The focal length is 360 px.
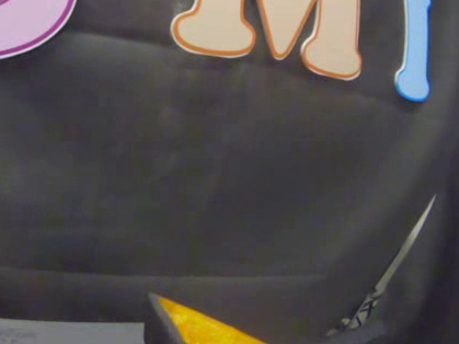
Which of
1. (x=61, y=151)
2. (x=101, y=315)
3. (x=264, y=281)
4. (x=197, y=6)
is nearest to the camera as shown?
(x=197, y=6)

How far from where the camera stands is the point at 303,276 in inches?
25.41

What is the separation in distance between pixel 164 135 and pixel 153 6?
0.17 meters

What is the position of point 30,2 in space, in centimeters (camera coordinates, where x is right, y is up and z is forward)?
(-18.7, 20.6, 29.0)

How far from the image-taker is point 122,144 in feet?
1.34

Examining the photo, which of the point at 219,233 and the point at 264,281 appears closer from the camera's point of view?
the point at 219,233

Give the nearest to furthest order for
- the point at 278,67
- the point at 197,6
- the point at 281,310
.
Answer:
1. the point at 197,6
2. the point at 278,67
3. the point at 281,310

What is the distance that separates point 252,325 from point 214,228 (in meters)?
0.30

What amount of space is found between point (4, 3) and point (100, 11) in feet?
0.34

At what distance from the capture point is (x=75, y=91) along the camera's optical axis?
36.0cm

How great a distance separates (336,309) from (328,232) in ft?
1.00

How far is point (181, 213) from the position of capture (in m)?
0.48

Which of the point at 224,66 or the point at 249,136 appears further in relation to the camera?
the point at 249,136

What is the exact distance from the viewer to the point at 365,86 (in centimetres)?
53.3

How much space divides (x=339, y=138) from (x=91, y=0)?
1.348ft

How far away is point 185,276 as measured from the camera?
20.97 inches

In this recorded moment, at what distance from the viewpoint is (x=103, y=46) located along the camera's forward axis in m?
0.35

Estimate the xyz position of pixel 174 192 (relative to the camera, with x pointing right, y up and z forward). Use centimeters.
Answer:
(-7.1, -3.0, 46.3)

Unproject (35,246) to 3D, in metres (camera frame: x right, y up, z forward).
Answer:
(-0.254, -0.119, 0.423)

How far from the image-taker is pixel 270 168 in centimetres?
50.7

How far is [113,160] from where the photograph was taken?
0.41m

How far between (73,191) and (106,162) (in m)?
0.06

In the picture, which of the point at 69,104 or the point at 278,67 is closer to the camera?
the point at 69,104
